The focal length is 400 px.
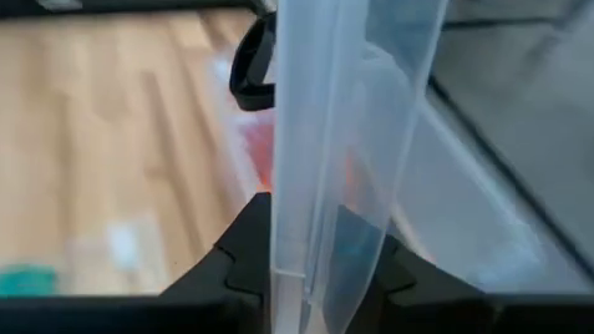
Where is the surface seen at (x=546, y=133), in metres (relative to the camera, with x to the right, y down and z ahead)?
(1.052, -0.144, 1.818)

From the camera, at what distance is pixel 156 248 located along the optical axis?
0.38 m

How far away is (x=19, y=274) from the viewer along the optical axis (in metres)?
0.34

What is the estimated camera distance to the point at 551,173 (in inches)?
65.81

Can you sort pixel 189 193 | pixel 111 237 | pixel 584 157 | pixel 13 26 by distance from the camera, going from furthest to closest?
pixel 584 157, pixel 13 26, pixel 189 193, pixel 111 237

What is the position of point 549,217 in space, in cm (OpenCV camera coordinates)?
(88.7, 17.6, 152.6)

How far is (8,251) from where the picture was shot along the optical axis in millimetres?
345

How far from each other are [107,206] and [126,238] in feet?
0.14

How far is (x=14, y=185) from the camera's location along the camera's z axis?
385 millimetres

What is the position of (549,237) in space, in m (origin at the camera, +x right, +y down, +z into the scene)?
(0.853, 0.237, 1.470)

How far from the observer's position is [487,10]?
7.826ft

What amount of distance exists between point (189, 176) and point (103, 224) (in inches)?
4.09

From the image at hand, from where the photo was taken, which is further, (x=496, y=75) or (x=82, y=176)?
(x=496, y=75)

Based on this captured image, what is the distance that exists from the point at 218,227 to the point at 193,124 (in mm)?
147

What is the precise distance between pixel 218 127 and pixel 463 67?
179.4cm

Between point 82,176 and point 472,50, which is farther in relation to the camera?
point 472,50

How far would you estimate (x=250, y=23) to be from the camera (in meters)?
0.65

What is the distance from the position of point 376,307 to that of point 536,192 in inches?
69.07

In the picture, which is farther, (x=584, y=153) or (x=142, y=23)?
(x=584, y=153)

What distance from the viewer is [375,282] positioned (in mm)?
66

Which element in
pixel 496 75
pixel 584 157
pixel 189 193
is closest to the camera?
pixel 189 193

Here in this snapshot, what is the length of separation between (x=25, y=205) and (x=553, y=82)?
2.33 metres

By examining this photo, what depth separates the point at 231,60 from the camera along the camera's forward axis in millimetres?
580
